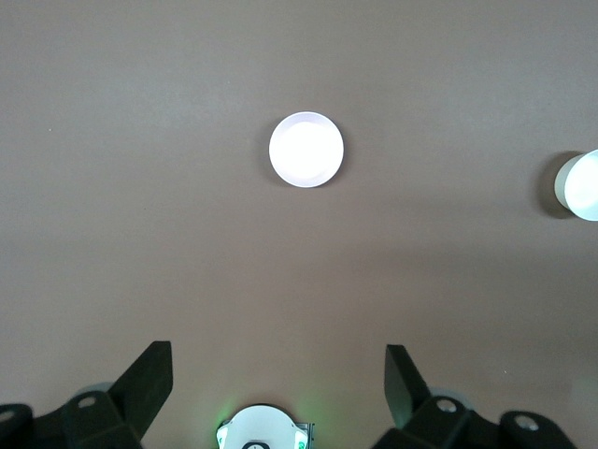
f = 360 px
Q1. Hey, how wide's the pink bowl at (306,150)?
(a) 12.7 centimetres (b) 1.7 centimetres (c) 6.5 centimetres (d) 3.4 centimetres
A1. a

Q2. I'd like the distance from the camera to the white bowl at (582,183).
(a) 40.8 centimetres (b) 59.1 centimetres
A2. b

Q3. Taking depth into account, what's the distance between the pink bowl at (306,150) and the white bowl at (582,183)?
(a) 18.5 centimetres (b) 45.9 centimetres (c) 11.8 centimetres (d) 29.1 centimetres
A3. b

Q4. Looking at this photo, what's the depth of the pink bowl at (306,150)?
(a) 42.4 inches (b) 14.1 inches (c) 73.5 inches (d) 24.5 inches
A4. d

